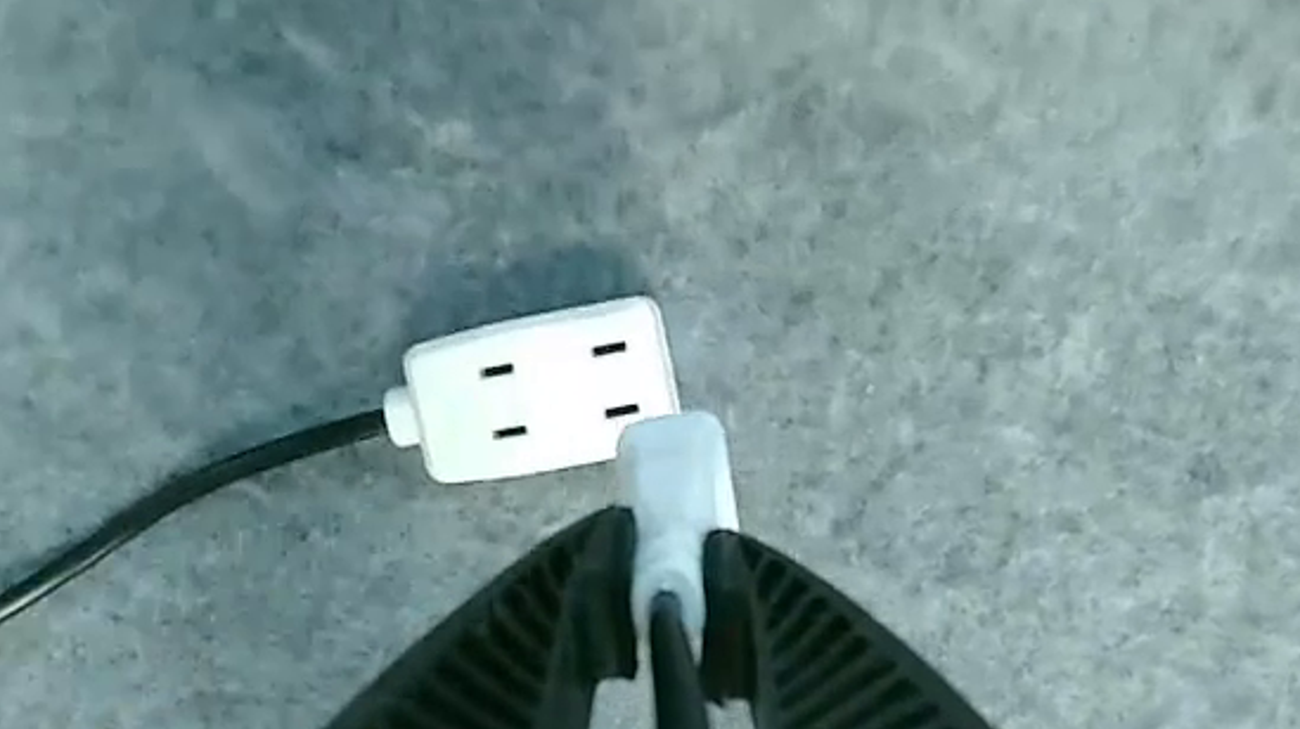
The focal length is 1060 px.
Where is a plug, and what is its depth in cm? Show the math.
Position in the image: (533, 394)
Edges: (386, 422), (670, 369)
Span in the image = sqrt((670 - 386)^2 + (422 - 369)^2) = 289 px
Real span: about 5.8 cm
Distance = focal length * real span / span in the image = 1060 * 5.8 / 289 = 21.3 cm
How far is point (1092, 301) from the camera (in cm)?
21.6
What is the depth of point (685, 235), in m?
0.21
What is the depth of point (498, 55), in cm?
21.4
